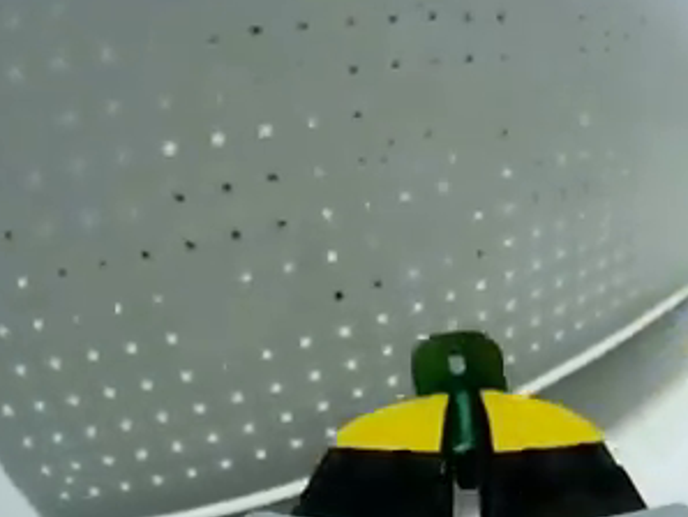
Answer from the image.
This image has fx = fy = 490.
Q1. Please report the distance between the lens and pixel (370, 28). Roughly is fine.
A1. Maybe 10 inches.

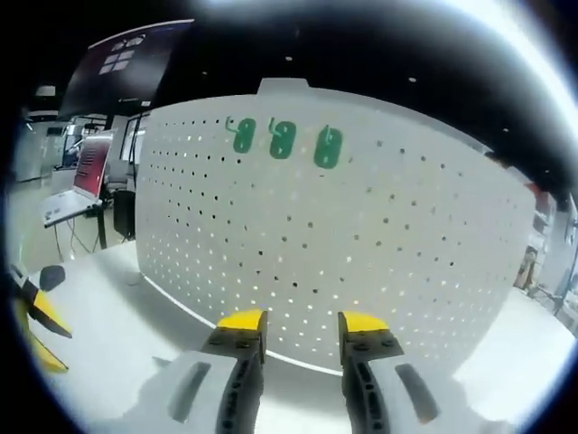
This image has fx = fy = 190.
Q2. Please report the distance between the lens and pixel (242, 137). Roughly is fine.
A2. Maybe 8 inches.

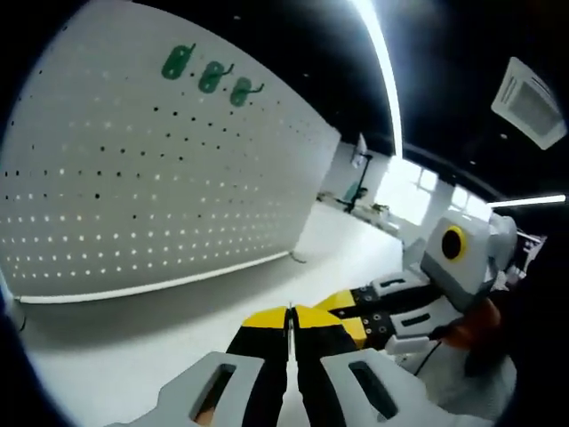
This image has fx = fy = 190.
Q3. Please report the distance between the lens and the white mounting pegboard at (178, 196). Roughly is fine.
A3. Maybe 9 inches.

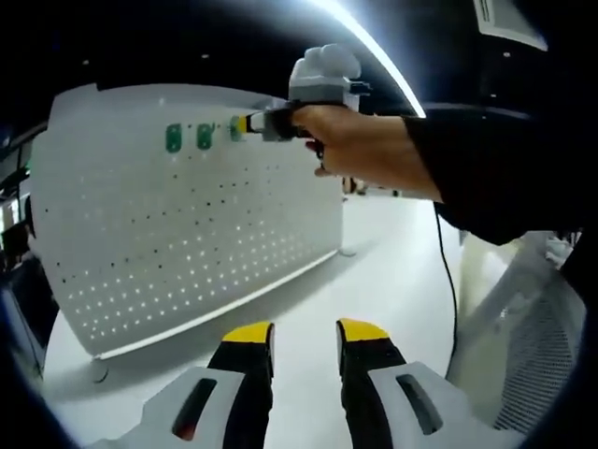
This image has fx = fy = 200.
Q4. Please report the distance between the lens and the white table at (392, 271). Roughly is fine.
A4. Maybe 18 inches.

